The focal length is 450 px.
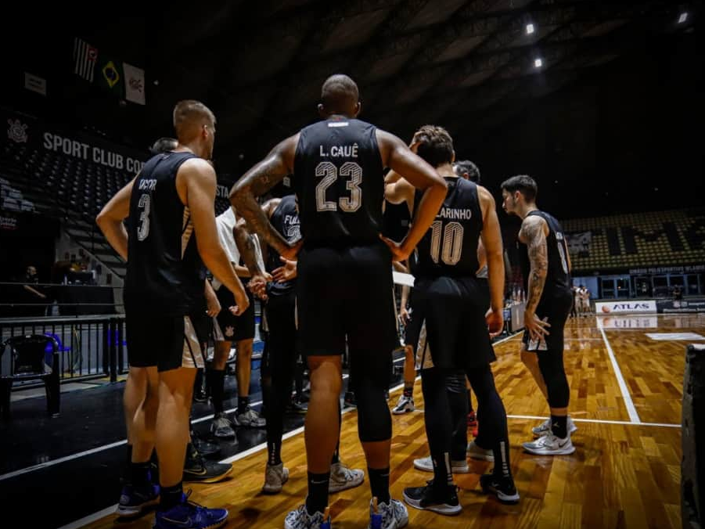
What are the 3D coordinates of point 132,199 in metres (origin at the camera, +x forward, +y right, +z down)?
(2.01, -1.00, -0.30)

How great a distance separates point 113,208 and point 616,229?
3013 cm

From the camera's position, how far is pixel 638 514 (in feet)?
6.37

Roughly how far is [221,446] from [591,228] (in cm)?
2921

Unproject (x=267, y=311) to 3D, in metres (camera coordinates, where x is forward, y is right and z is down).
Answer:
(2.57, -0.49, 0.27)

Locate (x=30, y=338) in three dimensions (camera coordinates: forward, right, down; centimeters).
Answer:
(418, -305, 70)

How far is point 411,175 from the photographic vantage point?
1.78 metres

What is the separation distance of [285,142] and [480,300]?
1176 millimetres

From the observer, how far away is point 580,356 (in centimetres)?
762

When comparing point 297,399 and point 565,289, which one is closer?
point 565,289

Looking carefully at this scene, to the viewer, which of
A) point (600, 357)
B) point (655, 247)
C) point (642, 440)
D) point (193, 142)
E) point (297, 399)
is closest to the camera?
point (193, 142)

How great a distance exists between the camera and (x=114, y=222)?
2303 millimetres

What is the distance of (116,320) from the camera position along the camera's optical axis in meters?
5.89

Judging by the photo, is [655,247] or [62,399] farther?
[655,247]

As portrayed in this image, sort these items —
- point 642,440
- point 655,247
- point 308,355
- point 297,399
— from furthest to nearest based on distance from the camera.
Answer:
1. point 655,247
2. point 297,399
3. point 642,440
4. point 308,355

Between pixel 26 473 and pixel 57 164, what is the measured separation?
11.7 meters

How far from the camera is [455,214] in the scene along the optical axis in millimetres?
2243

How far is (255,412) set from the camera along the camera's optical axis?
3.79m

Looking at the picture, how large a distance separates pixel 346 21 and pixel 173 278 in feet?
43.0

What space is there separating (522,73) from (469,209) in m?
19.8

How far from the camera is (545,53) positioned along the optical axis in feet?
61.5

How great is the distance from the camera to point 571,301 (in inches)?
119

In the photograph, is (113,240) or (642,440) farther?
(642,440)
